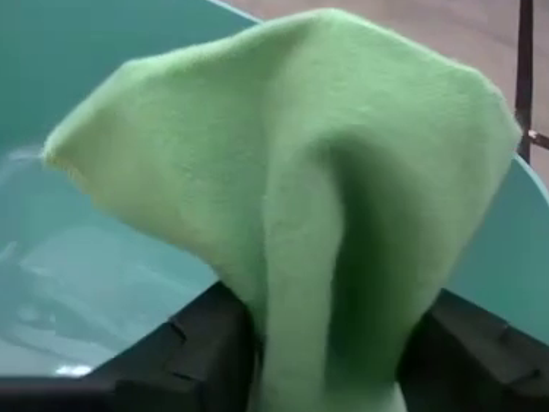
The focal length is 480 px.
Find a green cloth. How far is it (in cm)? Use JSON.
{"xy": [295, 146], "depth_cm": 7.3}
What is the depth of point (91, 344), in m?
0.229
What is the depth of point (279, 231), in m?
0.074
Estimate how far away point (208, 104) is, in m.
0.084
